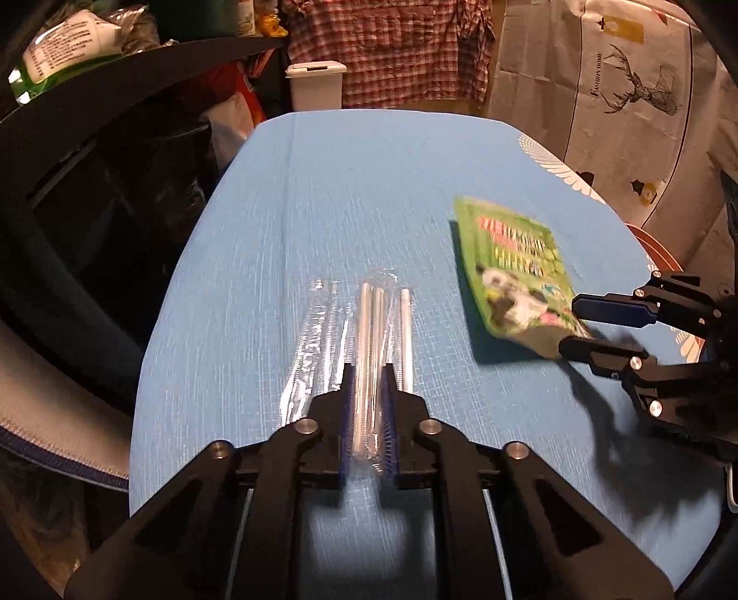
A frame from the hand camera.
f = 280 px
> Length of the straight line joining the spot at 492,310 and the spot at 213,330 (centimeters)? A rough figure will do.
Approx. 15 centimeters.
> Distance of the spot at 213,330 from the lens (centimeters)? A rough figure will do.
Approx. 14 centimeters.
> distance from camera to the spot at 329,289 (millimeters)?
Approx. 161 millimeters.
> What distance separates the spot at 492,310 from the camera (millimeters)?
Approx. 140 millimeters.
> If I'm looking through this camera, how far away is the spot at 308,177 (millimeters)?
Approx. 238 millimeters.
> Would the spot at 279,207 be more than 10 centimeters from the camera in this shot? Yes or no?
Yes.
